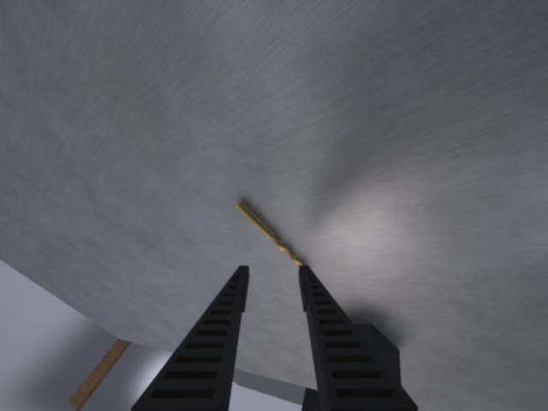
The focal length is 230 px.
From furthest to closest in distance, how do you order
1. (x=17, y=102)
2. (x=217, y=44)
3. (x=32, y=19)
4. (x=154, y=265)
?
1. (x=154, y=265)
2. (x=17, y=102)
3. (x=32, y=19)
4. (x=217, y=44)

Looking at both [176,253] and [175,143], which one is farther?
[176,253]

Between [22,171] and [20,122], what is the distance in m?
0.096

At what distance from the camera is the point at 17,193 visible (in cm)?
31.0

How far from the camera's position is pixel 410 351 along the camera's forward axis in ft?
0.693

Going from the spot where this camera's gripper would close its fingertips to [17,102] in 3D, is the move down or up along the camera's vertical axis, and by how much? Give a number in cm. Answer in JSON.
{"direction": "up", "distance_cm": 12.8}

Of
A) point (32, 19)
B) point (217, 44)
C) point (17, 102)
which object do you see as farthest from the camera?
point (17, 102)

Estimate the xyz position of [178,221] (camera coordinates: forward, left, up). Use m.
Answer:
(0.212, 0.089, -0.015)

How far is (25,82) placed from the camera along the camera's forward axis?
16.8cm

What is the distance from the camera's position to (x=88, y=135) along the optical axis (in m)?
0.180

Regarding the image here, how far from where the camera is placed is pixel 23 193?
0.992 feet

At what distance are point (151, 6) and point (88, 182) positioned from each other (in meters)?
0.189

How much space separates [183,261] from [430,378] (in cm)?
28.6

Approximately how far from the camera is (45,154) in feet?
0.725

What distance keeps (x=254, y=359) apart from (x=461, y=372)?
315 mm

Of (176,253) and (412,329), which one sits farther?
(176,253)

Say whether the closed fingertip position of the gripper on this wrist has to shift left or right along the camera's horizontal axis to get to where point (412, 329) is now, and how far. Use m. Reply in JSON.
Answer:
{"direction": "right", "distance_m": 0.115}

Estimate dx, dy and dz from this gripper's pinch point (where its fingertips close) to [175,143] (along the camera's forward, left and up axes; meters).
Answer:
(0.002, 0.067, 0.086)

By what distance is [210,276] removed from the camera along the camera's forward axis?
261 mm

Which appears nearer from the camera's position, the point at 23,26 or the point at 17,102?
the point at 23,26

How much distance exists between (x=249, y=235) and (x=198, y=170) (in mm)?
66

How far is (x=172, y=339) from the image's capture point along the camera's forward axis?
0.551 meters

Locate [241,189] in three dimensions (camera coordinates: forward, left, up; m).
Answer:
(0.158, 0.022, 0.011)

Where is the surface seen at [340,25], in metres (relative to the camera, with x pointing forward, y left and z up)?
(0.086, -0.025, 0.069)

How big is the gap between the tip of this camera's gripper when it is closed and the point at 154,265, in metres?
0.220

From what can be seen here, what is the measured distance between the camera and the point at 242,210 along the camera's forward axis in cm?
16.1
